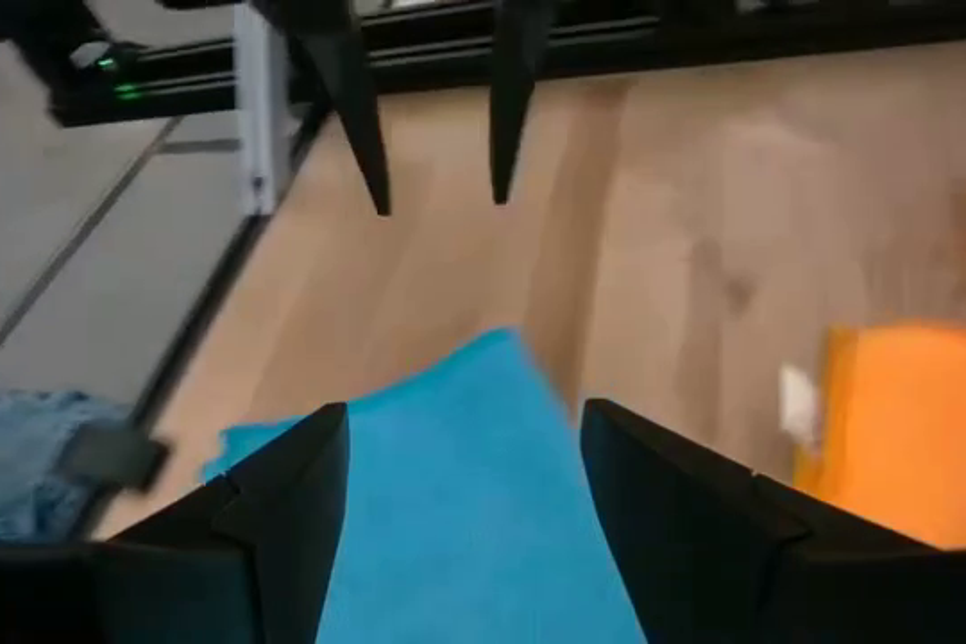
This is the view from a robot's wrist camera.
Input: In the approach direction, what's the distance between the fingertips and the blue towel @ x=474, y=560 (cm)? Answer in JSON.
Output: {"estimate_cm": 5.3}
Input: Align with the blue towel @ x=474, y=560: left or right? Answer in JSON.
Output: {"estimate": "right"}
